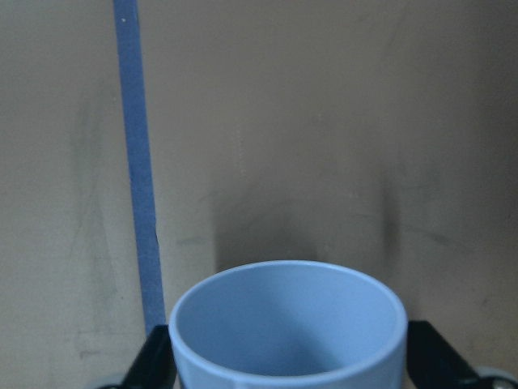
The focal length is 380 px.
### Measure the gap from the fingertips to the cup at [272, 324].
0.3 inches

